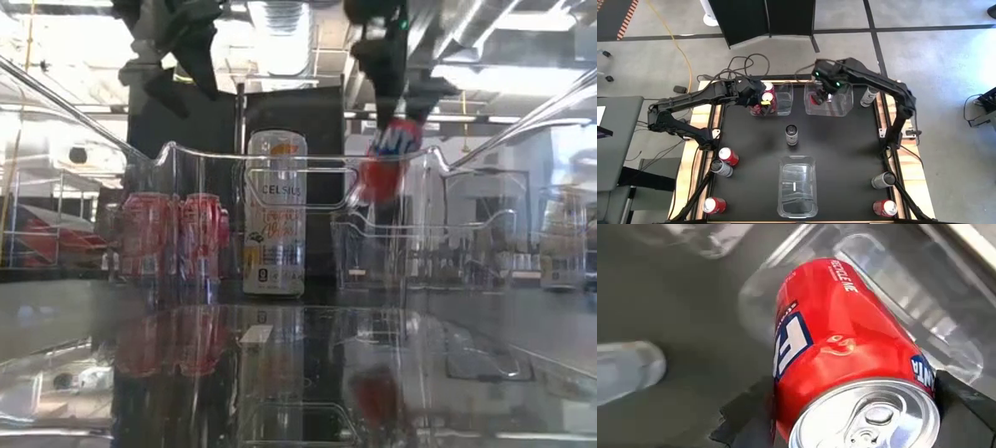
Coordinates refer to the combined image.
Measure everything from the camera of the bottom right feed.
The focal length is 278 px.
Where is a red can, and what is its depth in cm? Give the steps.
Location: (837, 323)
Edge pixels: (774, 374), (931, 368)
Size in pixels = sqrt((931 - 774)^2 + (374 - 368)^2) = 157 px
True size ≈ 6.0 cm
Depth = focal length * true size / size in pixels = 278 * 6.0 / 157 = 10.6 cm
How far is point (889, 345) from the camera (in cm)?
9.7
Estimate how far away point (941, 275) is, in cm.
32.1
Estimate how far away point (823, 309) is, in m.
0.118
